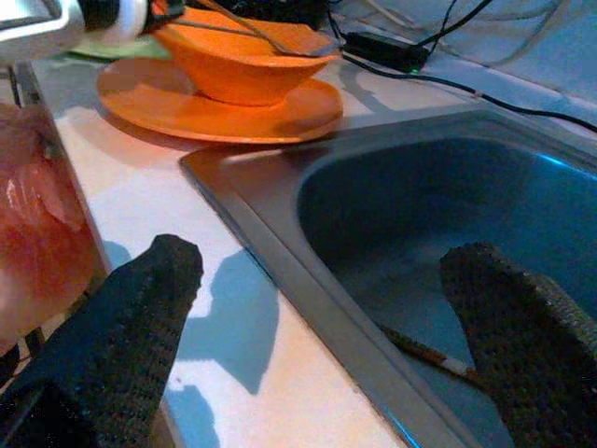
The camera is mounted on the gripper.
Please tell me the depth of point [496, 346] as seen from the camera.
It's 8.0cm away.
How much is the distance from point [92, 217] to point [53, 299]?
The distance is about 31.2cm.
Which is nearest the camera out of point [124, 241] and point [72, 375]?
I'd say point [72, 375].
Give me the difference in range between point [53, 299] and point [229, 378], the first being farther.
30.1cm behind.
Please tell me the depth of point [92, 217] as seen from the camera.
Roughly 20.9cm.
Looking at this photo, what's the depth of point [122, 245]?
It's roughly 19.4cm from the lens.
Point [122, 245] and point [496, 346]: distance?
Roughly 17.7cm in a straight line.
